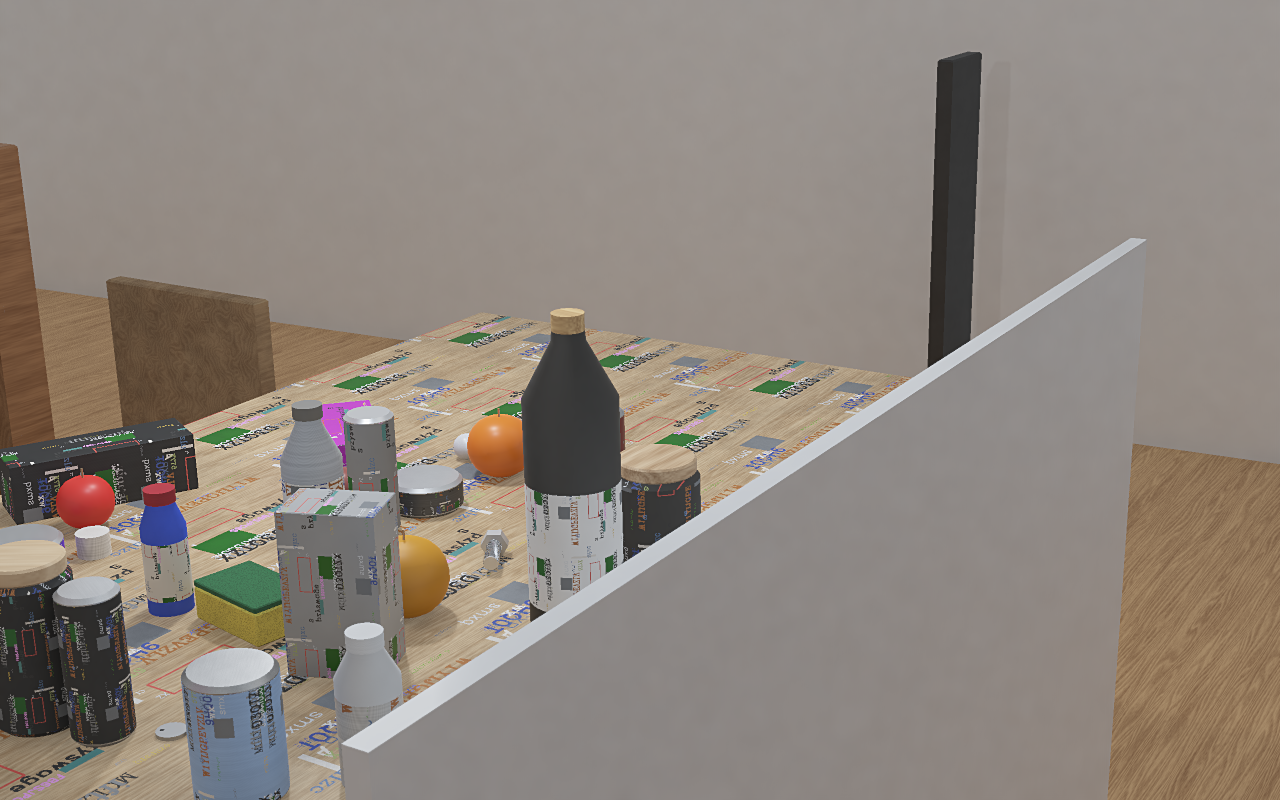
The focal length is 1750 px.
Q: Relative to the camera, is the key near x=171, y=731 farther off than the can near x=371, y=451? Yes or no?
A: no
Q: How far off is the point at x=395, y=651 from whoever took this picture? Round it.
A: 1.6 m
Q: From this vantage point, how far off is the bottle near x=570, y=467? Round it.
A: 1.5 m
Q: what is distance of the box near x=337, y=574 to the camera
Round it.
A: 1.5 m
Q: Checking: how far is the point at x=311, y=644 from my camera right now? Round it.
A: 1.6 m
